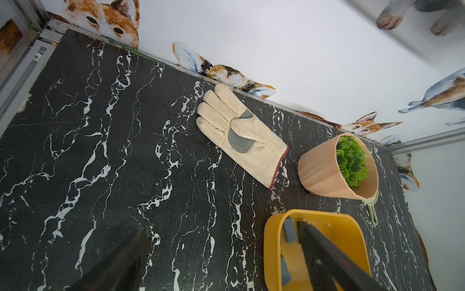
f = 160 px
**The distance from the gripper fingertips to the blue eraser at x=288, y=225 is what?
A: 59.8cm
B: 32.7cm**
B

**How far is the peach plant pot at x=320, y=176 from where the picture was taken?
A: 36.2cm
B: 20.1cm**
A

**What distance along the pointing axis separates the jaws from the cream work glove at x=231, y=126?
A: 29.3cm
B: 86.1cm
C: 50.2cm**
A

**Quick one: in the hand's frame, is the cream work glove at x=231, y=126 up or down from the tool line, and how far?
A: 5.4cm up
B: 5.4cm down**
B

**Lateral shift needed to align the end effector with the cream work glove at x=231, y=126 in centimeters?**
1.0cm to the right

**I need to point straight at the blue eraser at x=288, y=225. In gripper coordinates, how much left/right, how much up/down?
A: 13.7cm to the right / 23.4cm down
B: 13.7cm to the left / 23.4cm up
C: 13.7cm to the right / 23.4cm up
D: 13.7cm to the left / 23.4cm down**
A

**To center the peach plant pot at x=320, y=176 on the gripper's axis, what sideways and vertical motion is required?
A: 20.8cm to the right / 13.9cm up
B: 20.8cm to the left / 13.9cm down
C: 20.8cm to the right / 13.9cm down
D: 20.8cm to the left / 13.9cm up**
C

